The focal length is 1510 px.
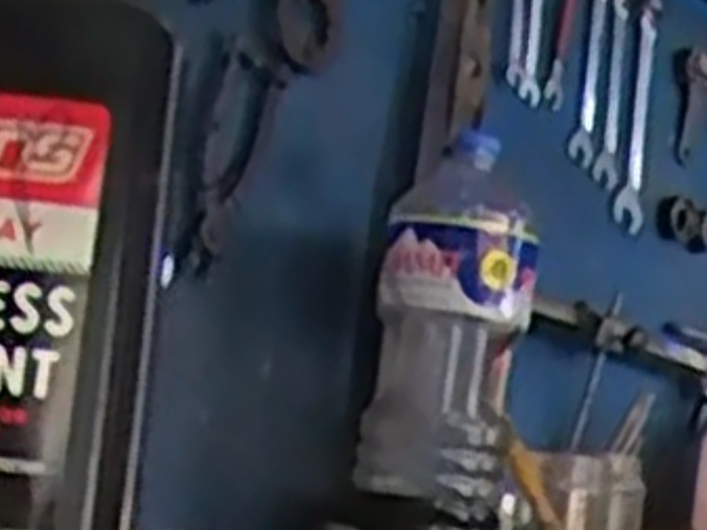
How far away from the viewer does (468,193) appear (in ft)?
3.271

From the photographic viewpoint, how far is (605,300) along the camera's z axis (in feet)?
4.203

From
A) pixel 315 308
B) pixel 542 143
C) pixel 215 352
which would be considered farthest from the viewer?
pixel 542 143

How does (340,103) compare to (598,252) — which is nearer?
(340,103)

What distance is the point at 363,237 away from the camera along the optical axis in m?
1.091

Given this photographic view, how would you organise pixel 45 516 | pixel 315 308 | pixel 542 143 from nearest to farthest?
pixel 45 516
pixel 315 308
pixel 542 143

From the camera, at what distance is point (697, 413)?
1390 mm

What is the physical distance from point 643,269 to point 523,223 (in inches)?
14.16

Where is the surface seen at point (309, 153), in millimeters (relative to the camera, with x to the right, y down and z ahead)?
(-30, -76, 1041)

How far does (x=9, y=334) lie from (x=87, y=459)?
0.142ft

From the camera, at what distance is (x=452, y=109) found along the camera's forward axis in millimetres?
1134

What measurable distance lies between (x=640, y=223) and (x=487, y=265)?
0.405m

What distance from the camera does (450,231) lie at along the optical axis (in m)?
0.990

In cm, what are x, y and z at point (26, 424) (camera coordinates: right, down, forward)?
(-9.5, 4.6, 44.0)

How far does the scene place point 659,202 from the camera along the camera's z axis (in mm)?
1377

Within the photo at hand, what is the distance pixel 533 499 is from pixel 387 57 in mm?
353

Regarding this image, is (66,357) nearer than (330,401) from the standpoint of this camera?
Yes

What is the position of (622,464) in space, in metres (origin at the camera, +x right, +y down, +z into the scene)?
(0.212, 0.158, 1.178)

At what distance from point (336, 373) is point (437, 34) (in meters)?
0.265

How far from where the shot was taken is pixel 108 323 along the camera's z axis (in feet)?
1.477

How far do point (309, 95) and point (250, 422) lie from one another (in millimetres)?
226

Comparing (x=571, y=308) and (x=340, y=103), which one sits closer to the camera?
(x=340, y=103)

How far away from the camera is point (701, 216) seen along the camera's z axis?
56.07 inches
